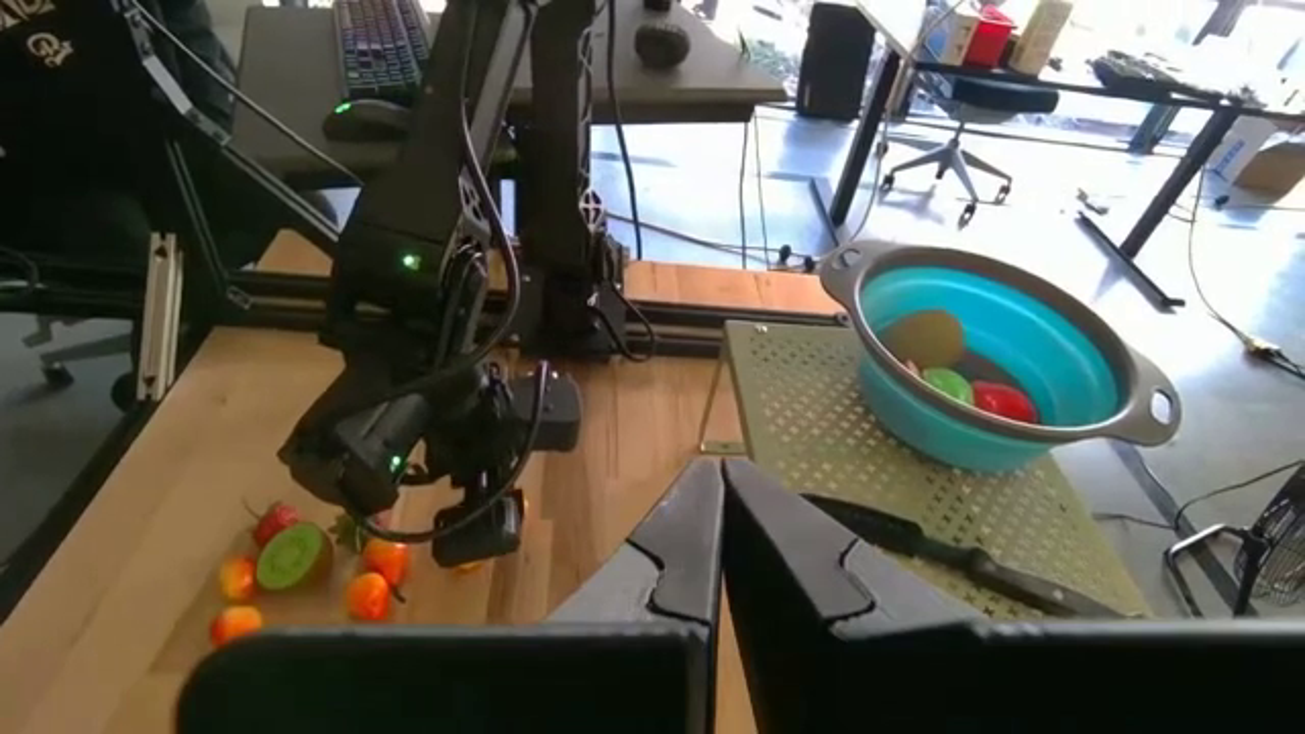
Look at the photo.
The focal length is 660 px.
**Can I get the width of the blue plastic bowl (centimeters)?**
19.8

